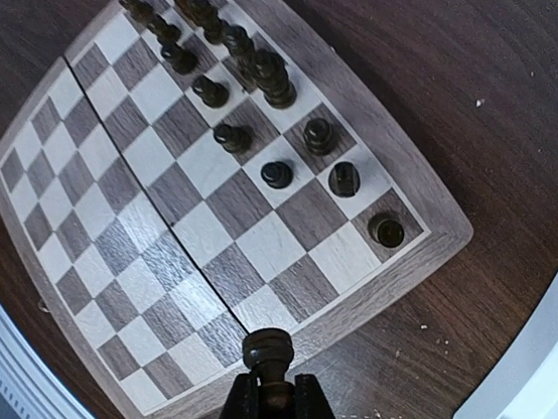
Q: Please tell me the depth of the surface at (539, 174) as seen from the camera.
A: 145.3 centimeters
B: 36.7 centimeters
C: 18.5 centimeters
D: 73.0 centimeters
A: C
Q: depth of the surface at (477, 393)
A: 10.2 centimeters
B: 35.4 centimeters
C: 19.0 centimeters
D: 5.5 centimeters
A: C
Q: The surface at (83, 257) — depth?
A: 12.6 centimeters
B: 21.9 centimeters
A: B
Q: Which has the larger depth value, the surface at (393, 128) or the surface at (93, 217)?
A: the surface at (93, 217)
B: the surface at (393, 128)
A: A
Q: The surface at (93, 217) from the surface at (539, 174), distance?
A: 30.9 centimeters
B: 44.6 centimeters
C: 21.4 centimeters
D: 14.9 centimeters
A: A
Q: How far does the surface at (477, 393) sit from the surface at (295, 289)?
A: 9.9 centimeters
B: 15.6 centimeters
A: B
Q: From this vantage point, how far off is the surface at (295, 289)?
A: 8.8 centimeters
B: 19.2 centimeters
C: 90.4 centimeters
D: 41.6 centimeters
A: B
